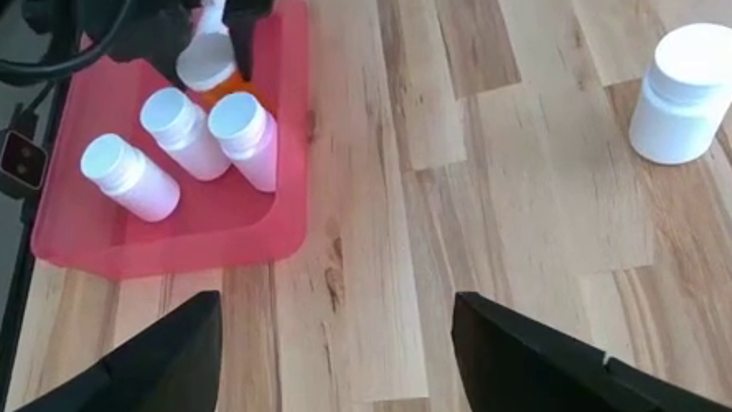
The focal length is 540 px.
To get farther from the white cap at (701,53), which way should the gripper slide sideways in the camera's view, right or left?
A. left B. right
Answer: A
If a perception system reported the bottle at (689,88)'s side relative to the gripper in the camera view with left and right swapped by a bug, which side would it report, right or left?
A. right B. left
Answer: B
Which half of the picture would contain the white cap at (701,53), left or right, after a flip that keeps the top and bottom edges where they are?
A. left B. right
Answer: A
